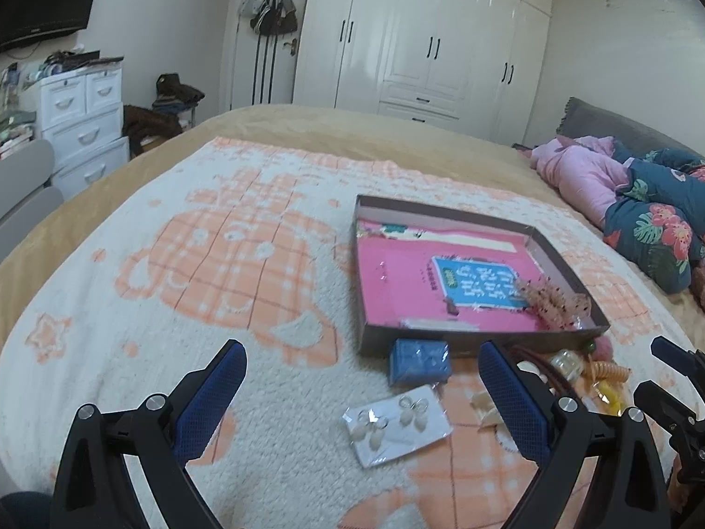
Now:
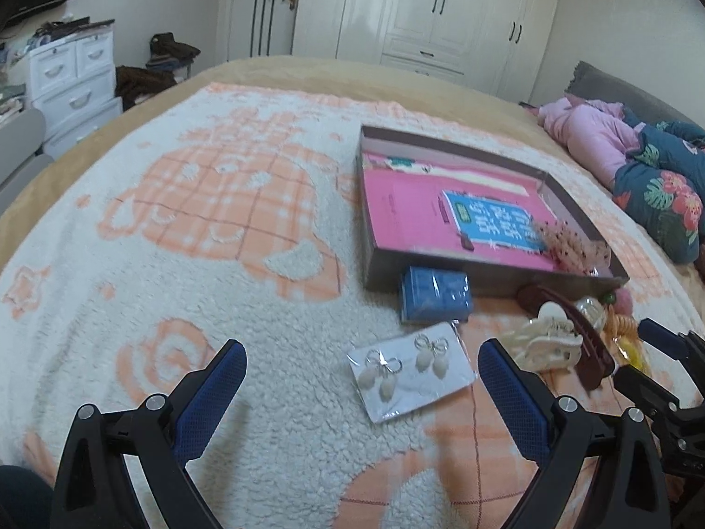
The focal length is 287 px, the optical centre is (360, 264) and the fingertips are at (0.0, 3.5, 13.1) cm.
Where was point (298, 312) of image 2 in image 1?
[302, 377]
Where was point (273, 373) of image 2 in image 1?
[282, 427]
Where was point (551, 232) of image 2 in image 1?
[533, 290]
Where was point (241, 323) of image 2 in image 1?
[254, 386]
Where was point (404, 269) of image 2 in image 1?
[392, 340]
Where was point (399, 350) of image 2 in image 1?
[386, 410]
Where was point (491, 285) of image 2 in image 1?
[472, 347]
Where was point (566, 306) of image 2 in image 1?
[540, 362]
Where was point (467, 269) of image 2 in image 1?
[448, 338]
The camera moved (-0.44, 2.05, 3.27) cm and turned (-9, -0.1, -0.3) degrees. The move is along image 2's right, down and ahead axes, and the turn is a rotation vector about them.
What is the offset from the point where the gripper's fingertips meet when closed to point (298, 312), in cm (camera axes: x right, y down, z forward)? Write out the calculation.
Same point in image 1: (302, 377)
Lens distortion: too large to triangulate
Depth ≈ 16.9 cm
Right of the camera = (x - centre x) × depth / focal length = (298 - 360) × 16.9 / 287 = -3.7 cm
Down from the camera = (y - centre y) × depth / focal length = (312 - 264) × 16.9 / 287 = 2.8 cm
From the fingertips = (right, down, depth) - fingertips = (-3.7, 2.8, 16.9) - (0.0, 3.5, 13.1) = (-3.7, -0.7, 3.8) cm
Is that point where the fingertips would close? no
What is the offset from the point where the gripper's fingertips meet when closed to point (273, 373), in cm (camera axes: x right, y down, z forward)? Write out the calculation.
Same point in image 1: (282, 427)
Lens distortion: too large to triangulate
Depth ≈ 13.8 cm
Right of the camera ≈ -4.6 cm
Down from the camera ≈ 5.7 cm
From the fingertips = (right, down, depth) - fingertips = (-4.6, 5.7, 13.8) - (0.0, 3.5, 13.1) = (-4.6, 2.2, 0.7) cm
Is that point where the fingertips would close? no
